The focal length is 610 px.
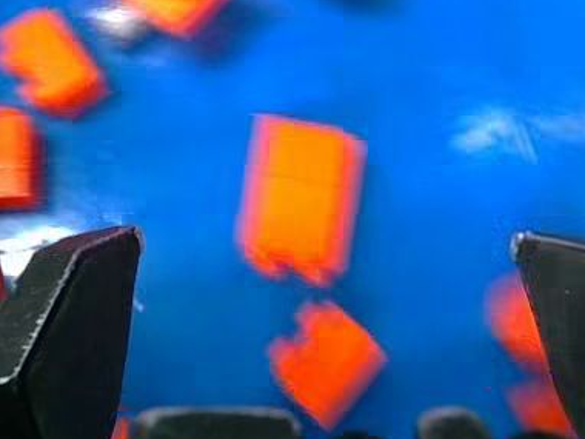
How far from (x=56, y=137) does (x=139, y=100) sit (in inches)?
0.89

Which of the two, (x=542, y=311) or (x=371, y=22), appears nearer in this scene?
(x=542, y=311)

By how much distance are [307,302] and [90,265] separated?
2.79 inches

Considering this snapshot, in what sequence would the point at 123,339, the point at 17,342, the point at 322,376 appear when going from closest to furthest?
the point at 17,342
the point at 123,339
the point at 322,376

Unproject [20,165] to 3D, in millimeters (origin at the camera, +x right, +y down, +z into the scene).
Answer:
(-63, -13, 141)

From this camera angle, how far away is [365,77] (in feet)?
0.530

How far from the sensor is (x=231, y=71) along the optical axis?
159mm

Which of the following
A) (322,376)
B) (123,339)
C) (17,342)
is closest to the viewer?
(17,342)

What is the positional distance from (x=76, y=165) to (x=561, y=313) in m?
0.115

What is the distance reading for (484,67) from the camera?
16.3cm

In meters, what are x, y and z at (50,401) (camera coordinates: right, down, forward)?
(-0.026, 0.019, 0.063)

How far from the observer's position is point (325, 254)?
0.446ft

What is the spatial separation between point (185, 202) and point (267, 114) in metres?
0.031

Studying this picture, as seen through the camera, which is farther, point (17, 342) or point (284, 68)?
point (284, 68)

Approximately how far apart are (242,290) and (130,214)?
3.4cm

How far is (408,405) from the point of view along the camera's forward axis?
0.135 m

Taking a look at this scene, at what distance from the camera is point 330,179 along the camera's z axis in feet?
0.468

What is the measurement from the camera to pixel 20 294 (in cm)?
6.9

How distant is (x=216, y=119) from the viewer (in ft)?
0.509

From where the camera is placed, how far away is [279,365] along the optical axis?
5.28 inches

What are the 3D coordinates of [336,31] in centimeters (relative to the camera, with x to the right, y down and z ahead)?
(1.2, -5.0, 16.4)

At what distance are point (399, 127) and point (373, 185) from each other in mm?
18

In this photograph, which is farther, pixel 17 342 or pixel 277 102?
pixel 277 102
